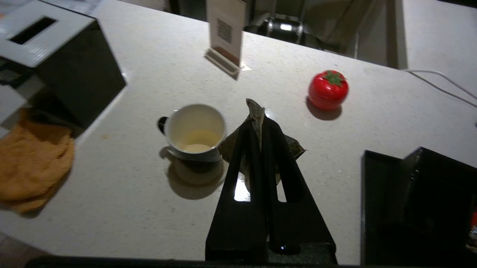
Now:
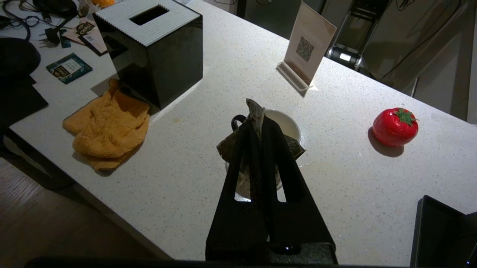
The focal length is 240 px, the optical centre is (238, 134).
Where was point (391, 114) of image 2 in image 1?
[321, 78]
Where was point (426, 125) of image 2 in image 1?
[360, 81]
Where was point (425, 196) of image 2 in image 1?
[366, 151]
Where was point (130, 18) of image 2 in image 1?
[9, 38]
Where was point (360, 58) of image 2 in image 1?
[300, 25]
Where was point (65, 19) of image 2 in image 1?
out of view
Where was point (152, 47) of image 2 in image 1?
[42, 67]
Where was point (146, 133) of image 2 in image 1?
[73, 159]
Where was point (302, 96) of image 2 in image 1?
[235, 79]
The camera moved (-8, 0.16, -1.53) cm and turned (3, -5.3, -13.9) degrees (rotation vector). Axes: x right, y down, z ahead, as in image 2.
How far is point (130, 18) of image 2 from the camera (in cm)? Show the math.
Match in image 1: (9, 38)
Lens distortion: small
Corrected for the turn = (9, 38) rotated by (-3, 5.3, 13.9) degrees = (77, 14)
Parallax in x = 77 − 130 = -53 px
Pixels from centre = 77 − 238 = -161 px
Depth = (focal length × move right − pixels from centre × move ahead) / parallax = (240 × (-8) − (-161) × (-1.53)) / (-53) = (-1920 − 246.33) / (-53) = -2166.33 / (-53) = 40.9 cm
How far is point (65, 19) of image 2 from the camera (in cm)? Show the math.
Match in image 1: out of view, so can't triangulate
Depth by eye ≈ 61.8 cm
